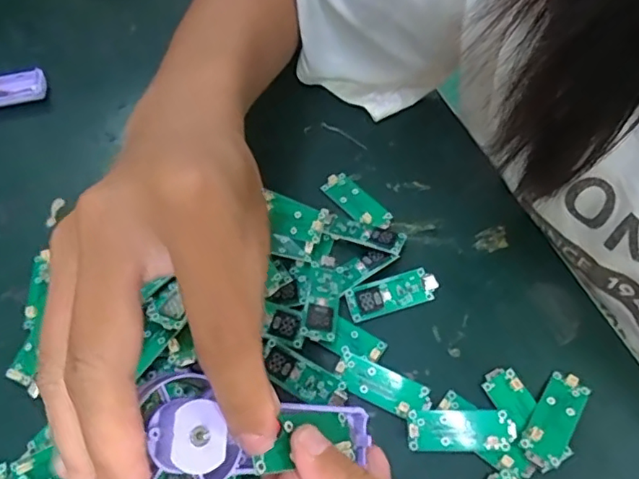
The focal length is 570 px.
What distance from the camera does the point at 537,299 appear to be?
0.321 metres

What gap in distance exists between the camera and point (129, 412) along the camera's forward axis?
15.5 cm

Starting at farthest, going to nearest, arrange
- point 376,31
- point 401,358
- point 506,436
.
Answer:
point 376,31
point 401,358
point 506,436

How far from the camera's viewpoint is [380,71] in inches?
14.84

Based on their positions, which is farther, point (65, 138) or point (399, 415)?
point (65, 138)

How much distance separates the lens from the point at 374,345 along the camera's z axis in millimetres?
306

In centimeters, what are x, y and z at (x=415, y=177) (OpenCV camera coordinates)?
(6.2, -4.0, 36.9)

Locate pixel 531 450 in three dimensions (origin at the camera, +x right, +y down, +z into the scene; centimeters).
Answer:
(10.1, 10.1, 27.1)

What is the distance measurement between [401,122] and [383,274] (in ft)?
0.410

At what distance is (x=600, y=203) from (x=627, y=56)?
0.278 ft

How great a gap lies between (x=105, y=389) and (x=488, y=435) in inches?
7.63

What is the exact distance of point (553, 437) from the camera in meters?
0.275

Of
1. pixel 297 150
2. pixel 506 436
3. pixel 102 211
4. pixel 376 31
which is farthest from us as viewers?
pixel 297 150

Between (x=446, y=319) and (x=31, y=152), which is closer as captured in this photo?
(x=446, y=319)

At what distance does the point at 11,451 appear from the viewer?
28.2cm

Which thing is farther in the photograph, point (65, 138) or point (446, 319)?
point (65, 138)

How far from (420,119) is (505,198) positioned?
0.085 meters

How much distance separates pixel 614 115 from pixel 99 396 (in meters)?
0.229

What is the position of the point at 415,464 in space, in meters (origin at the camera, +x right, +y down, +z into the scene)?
(0.047, 0.110, 0.277)

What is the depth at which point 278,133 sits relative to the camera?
39.2 centimetres

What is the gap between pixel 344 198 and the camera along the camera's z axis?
361mm

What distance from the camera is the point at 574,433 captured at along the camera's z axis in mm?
279

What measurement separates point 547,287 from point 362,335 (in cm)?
11.1
